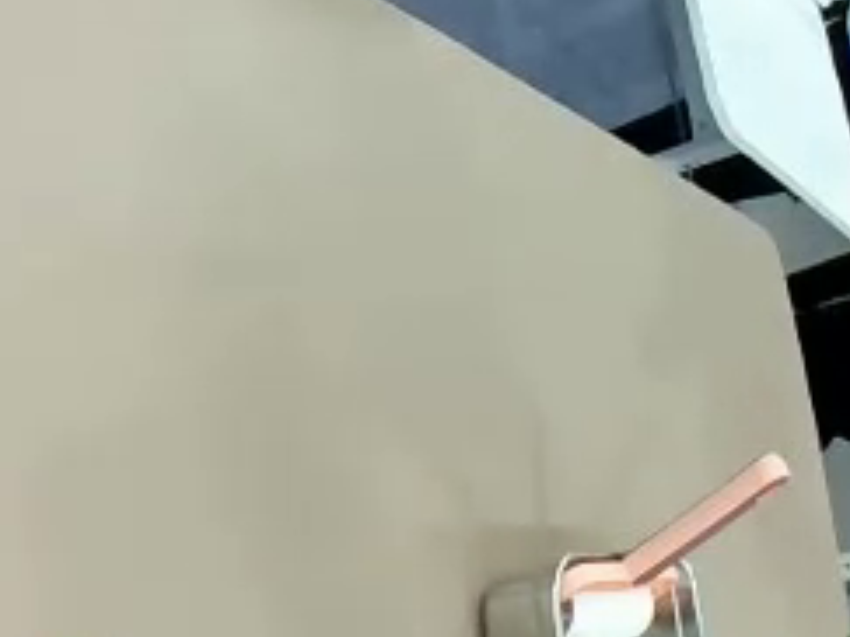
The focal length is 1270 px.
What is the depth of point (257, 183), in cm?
61.7
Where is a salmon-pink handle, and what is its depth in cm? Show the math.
Location: (715, 512)
Edges: (625, 576), (784, 462)
Span in pixels = sqrt((784 - 625)**2 + (576 - 462)**2) = 196 px
Real span ~ 11.0 cm
Distance = focal length * real span / span in pixels = 1270 * 11.0 / 196 = 71.3 cm
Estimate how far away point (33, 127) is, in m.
0.50
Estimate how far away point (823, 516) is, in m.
1.22
